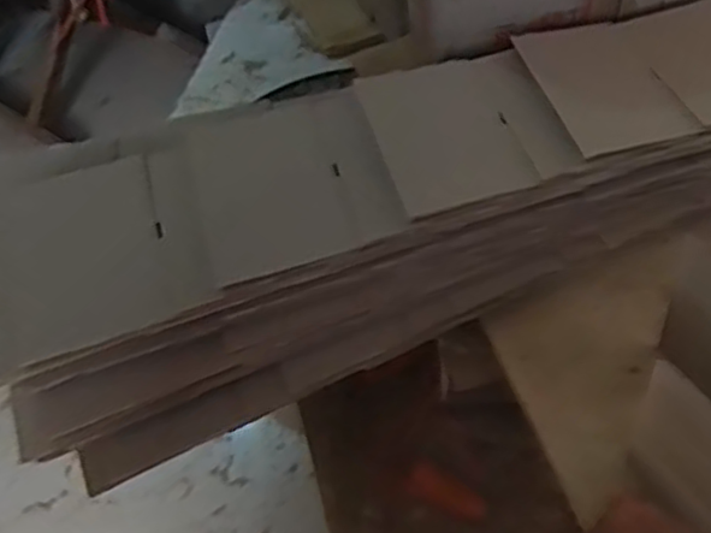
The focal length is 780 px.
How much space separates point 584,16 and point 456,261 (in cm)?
22.9

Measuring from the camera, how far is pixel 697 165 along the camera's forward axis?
50.4 cm

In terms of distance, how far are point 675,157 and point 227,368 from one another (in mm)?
323

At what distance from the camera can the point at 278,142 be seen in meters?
0.544

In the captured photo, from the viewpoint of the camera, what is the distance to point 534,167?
48.5 cm

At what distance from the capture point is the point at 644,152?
486 millimetres

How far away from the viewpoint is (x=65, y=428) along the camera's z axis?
0.516m

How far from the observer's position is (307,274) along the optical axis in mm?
497

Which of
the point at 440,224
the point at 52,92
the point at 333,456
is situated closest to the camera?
the point at 440,224

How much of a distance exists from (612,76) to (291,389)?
302mm

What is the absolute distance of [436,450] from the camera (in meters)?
0.606

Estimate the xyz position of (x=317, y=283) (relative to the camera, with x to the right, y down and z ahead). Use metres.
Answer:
(-0.022, 0.010, 0.501)

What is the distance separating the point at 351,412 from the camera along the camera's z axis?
0.666 m

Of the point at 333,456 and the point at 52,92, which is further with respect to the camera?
the point at 52,92

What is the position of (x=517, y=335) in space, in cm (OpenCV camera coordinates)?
(11.7, 5.0, 55.5)

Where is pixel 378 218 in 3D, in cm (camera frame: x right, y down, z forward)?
(1.6, -3.0, 48.7)

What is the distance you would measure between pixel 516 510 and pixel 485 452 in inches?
1.93

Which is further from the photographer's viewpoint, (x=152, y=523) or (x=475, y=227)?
(x=152, y=523)

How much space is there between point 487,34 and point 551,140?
131mm

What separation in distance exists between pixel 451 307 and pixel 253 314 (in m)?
0.129

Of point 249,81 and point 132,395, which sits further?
point 249,81

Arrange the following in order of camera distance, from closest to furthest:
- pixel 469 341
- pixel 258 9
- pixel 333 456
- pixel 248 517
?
pixel 469 341 → pixel 333 456 → pixel 248 517 → pixel 258 9

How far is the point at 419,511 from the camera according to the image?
60.8cm
